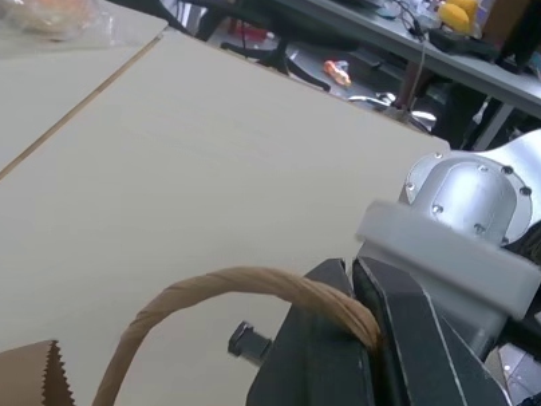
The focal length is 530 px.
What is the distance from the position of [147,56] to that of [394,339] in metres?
0.637

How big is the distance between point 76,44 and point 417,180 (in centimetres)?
48.6

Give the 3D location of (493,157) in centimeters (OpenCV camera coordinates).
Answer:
(11.1, -2.3, 26.1)

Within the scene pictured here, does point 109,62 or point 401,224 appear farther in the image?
point 109,62

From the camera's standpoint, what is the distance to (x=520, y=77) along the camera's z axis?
1.251 m

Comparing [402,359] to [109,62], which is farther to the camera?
[109,62]

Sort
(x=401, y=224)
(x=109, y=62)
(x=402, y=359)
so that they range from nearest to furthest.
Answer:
(x=402, y=359), (x=401, y=224), (x=109, y=62)

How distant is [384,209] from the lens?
18.4 cm

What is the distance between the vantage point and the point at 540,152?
0.851 feet

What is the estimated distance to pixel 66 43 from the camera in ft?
1.988

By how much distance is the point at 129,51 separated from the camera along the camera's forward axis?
0.644 m

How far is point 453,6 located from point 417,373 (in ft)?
4.612

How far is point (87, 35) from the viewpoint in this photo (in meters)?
0.628

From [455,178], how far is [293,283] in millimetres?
182

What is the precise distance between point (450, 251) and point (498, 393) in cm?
11.5

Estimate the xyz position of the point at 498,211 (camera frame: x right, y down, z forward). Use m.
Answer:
(0.102, 0.004, 0.232)

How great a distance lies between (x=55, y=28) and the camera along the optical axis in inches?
23.49

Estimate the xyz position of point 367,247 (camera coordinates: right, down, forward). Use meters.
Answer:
(0.034, 0.016, 0.185)

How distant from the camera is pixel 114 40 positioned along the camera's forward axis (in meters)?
0.651

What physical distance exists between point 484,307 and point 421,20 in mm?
1252

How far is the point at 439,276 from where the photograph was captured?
0.561ft

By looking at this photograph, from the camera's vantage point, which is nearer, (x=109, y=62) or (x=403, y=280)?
(x=403, y=280)

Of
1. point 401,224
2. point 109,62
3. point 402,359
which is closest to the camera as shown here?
point 402,359
